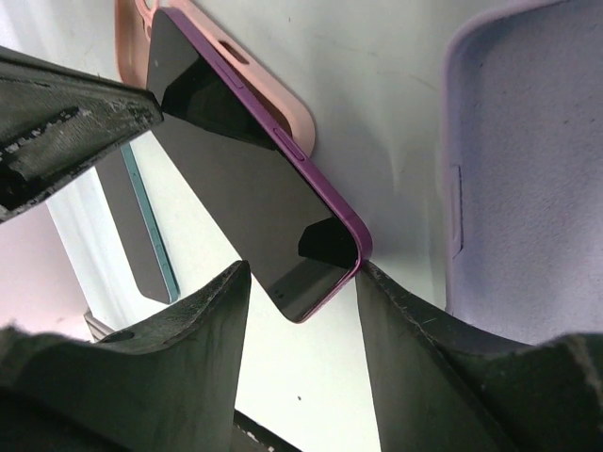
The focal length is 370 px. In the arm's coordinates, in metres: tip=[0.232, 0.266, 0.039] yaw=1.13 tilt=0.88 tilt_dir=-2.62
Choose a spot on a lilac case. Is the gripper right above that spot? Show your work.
Lilac case: pixel (522, 138)
Where the gripper would land: (313, 264)
Offset right in the picture ≈ 0.062 m
Offset up in the picture ≈ 0.058 m
Picture right, in the arm's axes = (cos(yaw), sin(yaw)) = (cos(1.13), sin(1.13)) = (0.427, 0.904)
Picture up, in the arm's axes = (-sin(yaw), cos(yaw)) = (-0.904, 0.427)
Move = offset right * picture right + offset up * picture up = 0.062 * (0.427, 0.904) + 0.058 * (-0.904, 0.427) = (-0.026, 0.081) m
Goal = tip + move = (0.232, 0.266) + (-0.026, 0.081) = (0.206, 0.347) m
Length of the move = sqrt((-0.026)^2 + 0.081^2) = 0.085 m
Lined up (within 0.02 m)? 0.085 >= 0.02, so no
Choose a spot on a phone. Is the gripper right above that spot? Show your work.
Phone: pixel (304, 242)
Where the gripper would land: (313, 264)
Offset right in the picture ≈ -0.005 m
Offset up in the picture ≈ 0.009 m
Picture right, in the arm's axes = (cos(yaw), sin(yaw)) = (cos(1.13), sin(1.13)) = (0.427, 0.904)
Picture up, in the arm's axes = (-sin(yaw), cos(yaw)) = (-0.904, 0.427)
Move = offset right * picture right + offset up * picture up = -0.005 * (0.427, 0.904) + 0.009 * (-0.904, 0.427) = (-0.010, -0.001) m
Goal = tip + move = (0.232, 0.266) + (-0.010, -0.001) = (0.222, 0.265) m
Length of the move = sqrt((-0.010)^2 + (-0.001)^2) = 0.010 m
Lined up (within 0.02 m)? 0.010 < 0.02, so yes
